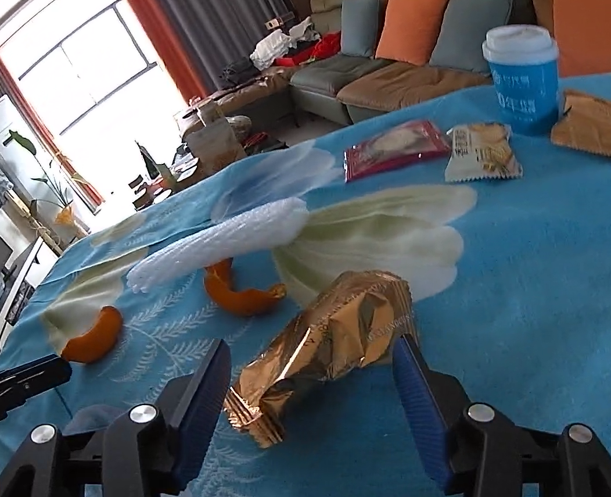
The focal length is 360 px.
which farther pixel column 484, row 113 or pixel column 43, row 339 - Pixel column 43, row 339.
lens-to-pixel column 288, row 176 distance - 31.0 cm.
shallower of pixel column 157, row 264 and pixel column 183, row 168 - Pixel column 157, row 264.
